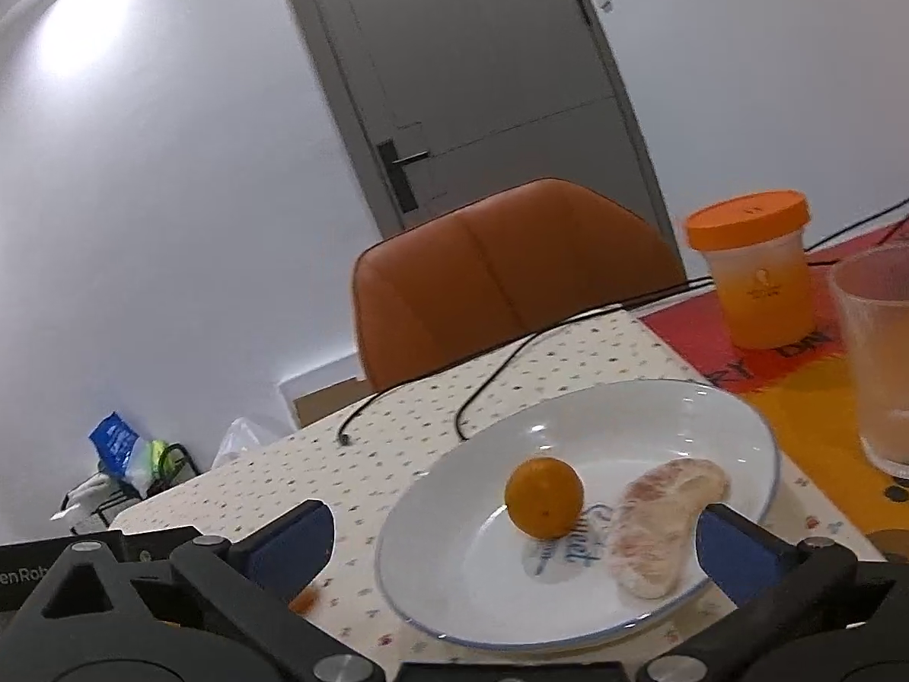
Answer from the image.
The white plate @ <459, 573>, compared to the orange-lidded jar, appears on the left side in the image.
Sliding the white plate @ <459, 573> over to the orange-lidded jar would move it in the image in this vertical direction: up.
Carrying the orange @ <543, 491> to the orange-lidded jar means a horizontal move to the right in the frame.
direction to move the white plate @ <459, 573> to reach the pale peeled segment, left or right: right
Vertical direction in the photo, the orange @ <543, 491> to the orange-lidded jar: up.
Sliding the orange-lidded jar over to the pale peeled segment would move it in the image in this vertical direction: down.
